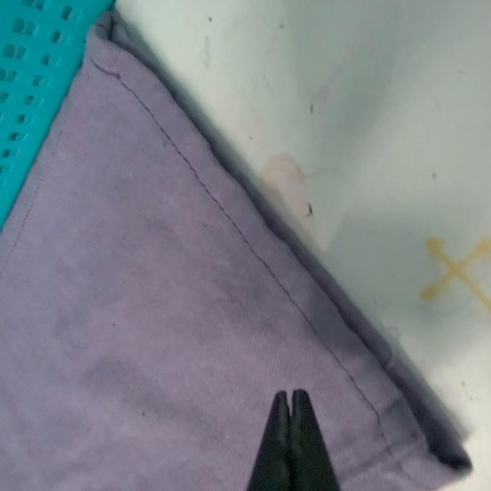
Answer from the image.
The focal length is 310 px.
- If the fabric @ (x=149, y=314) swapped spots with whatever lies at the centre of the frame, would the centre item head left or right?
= left
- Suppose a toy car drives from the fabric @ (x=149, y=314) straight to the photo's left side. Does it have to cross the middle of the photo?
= no
